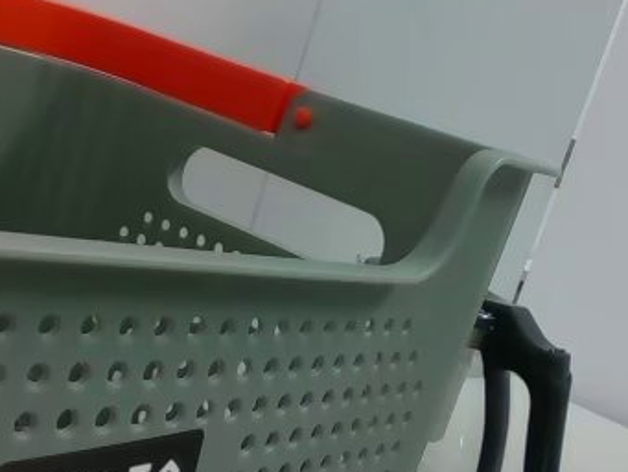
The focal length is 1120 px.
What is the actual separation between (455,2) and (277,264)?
52.7 centimetres

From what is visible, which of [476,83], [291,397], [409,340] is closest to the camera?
[291,397]

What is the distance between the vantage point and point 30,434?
218mm

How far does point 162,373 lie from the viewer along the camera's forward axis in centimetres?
24.1

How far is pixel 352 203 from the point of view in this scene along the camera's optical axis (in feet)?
1.388

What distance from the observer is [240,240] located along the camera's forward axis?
1.509 feet

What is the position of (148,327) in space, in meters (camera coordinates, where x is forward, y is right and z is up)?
(0.233, -0.035, -0.019)

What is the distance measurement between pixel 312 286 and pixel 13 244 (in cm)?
9.4

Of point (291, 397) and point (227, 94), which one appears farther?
point (227, 94)

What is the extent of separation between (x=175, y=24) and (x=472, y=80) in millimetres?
295

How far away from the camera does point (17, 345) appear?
0.208m

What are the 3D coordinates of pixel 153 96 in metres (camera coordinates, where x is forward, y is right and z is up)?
(0.482, -0.069, 0.060)

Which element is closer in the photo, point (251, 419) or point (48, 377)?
point (48, 377)

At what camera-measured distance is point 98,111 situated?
491mm

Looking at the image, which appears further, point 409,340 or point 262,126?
point 262,126

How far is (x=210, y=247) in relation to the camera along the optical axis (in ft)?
1.530

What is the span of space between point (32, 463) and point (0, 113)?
0.942ft

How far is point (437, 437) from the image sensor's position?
60.0cm

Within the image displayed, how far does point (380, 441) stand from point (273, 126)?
0.162 m

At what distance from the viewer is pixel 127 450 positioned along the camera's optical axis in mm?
240

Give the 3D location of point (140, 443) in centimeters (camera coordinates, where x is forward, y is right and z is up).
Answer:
(24.3, -3.8, -4.5)

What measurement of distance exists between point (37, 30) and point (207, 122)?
0.282 ft

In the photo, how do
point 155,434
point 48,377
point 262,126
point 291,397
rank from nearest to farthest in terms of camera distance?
point 48,377 < point 155,434 < point 291,397 < point 262,126
